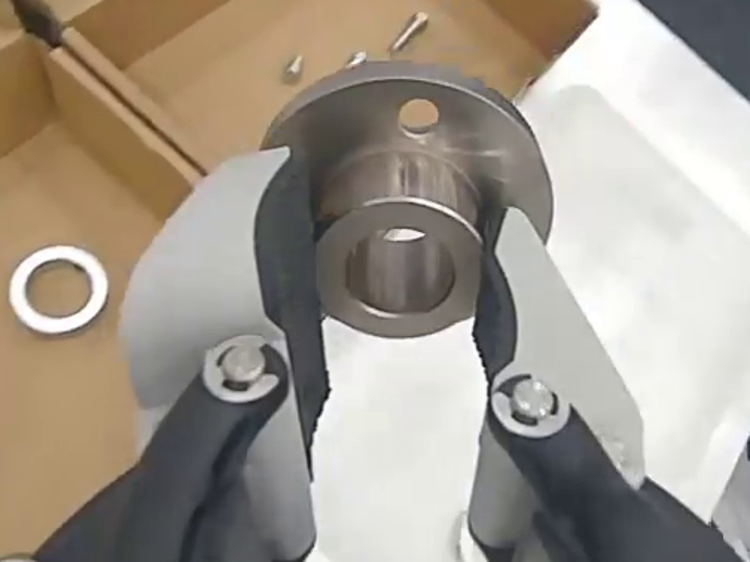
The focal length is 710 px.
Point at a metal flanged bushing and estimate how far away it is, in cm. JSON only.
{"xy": [409, 155], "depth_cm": 12.7}
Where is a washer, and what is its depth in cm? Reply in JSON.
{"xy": [79, 259], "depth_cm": 40.1}
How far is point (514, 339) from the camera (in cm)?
10.5
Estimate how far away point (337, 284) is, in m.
0.137
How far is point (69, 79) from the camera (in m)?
0.395
